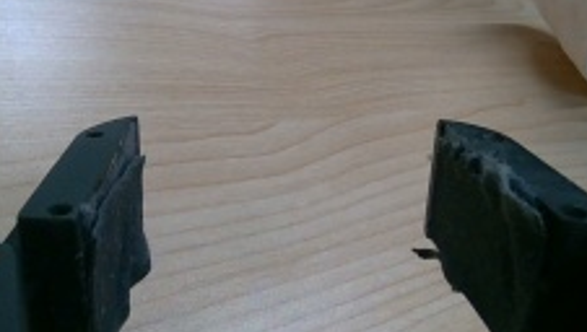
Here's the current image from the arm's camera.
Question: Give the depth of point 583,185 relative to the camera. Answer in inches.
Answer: 10.1 in

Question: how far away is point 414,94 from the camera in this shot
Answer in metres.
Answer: 0.253 m

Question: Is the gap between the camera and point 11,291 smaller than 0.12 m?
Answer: yes

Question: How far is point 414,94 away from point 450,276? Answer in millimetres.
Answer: 161 mm

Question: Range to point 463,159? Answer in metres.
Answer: 0.096 m

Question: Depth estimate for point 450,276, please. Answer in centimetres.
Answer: 10.2 cm

